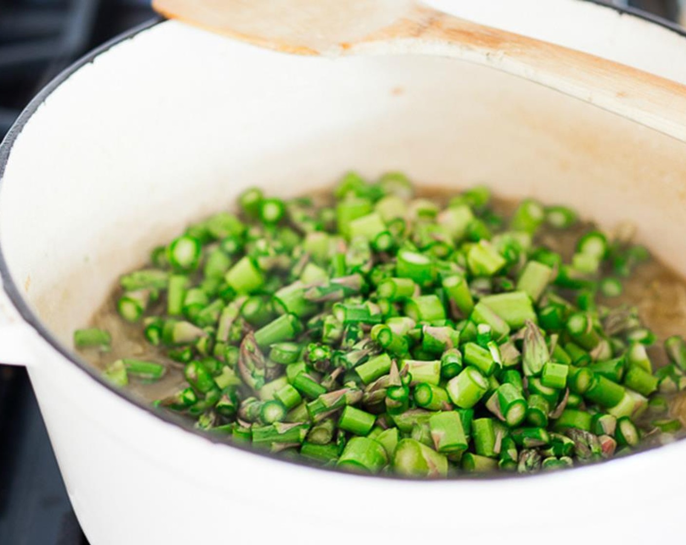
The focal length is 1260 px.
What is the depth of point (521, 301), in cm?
48.6
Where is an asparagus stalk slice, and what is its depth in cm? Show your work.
Location: (418, 460)
Edges: (394, 453), (447, 469)
Apparent span = sqrt((447 - 394)**2 + (469 - 453)**2) = 55 px
Actual span ~ 1.8 cm
Depth = focal length * actual span / apparent span = 1260 * 1.8 / 55 = 41.2 cm
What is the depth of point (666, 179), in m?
0.52
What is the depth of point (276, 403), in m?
0.45
